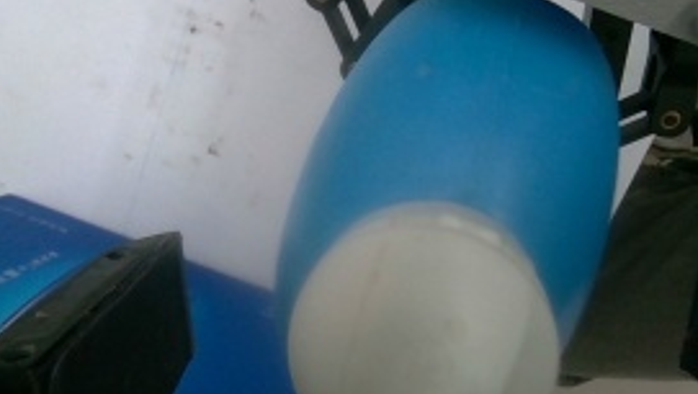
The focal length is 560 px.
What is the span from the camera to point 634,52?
338 mm

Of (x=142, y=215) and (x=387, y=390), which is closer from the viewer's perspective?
(x=387, y=390)

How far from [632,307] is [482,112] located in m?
0.452

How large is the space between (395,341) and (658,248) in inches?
19.30

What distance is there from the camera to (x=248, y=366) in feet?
0.961

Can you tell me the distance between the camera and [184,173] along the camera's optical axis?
37.9cm

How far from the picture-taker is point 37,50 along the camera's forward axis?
1.221 ft

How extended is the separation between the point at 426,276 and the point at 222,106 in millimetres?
325

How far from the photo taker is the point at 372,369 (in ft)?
0.202

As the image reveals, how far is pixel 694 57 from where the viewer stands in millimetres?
134

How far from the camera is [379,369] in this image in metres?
0.061

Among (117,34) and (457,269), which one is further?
(117,34)

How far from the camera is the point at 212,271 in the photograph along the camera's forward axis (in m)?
0.386

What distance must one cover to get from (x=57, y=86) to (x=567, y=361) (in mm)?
455

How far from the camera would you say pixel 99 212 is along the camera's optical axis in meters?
0.391

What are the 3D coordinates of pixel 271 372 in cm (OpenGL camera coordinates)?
(-4.1, -9.3, -29.6)

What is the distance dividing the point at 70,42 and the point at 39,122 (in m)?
0.058

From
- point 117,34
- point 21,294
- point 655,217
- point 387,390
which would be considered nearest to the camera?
point 387,390

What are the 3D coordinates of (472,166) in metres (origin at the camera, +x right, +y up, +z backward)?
(0.018, 0.004, -0.078)

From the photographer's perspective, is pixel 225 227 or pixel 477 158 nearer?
pixel 477 158

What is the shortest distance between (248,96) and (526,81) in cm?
29.9

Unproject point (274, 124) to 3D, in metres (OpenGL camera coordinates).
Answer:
(-0.047, 0.046, -0.367)

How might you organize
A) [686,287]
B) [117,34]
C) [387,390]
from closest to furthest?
[387,390] → [117,34] → [686,287]
